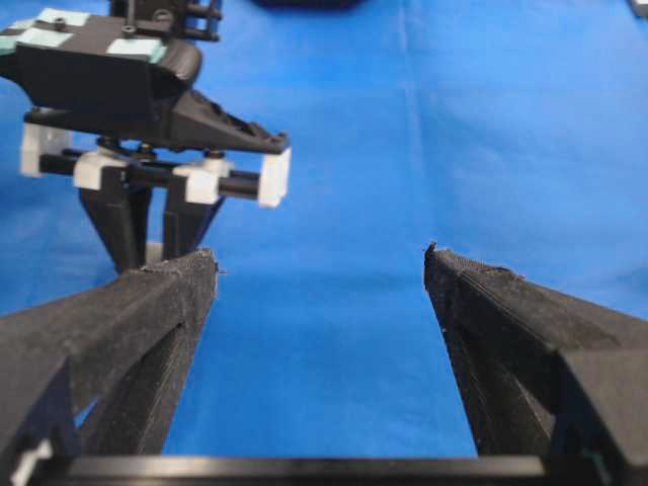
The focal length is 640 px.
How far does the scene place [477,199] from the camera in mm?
462

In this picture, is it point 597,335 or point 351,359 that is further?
point 351,359

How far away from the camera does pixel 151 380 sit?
0.135m

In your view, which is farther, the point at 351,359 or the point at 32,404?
the point at 351,359

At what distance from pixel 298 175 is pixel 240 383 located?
0.552ft

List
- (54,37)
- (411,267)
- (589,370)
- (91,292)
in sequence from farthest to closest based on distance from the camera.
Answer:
1. (411,267)
2. (54,37)
3. (91,292)
4. (589,370)

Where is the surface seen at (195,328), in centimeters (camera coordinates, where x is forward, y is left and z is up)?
(15.2, 2.7, -2.1)

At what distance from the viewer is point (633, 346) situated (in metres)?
0.093

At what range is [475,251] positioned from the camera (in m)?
0.434

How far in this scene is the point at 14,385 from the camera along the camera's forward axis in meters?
0.090

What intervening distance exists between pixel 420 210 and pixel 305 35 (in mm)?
223

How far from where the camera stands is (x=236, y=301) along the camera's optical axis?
411mm

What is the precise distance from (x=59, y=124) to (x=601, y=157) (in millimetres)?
385

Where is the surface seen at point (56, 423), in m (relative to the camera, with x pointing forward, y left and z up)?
(0.090, 0.036, -0.026)

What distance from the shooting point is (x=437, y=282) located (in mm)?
155

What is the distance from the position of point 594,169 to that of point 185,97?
0.324 m

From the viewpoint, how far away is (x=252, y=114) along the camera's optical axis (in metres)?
0.517

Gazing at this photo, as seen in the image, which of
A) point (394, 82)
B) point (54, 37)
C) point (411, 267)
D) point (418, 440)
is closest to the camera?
point (54, 37)

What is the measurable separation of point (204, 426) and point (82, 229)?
17.2cm

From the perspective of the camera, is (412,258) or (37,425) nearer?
(37,425)

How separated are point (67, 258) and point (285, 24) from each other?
0.987 feet

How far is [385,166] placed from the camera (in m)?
0.483

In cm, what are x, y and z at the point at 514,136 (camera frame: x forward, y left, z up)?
(50.3, -15.8, 8.0)
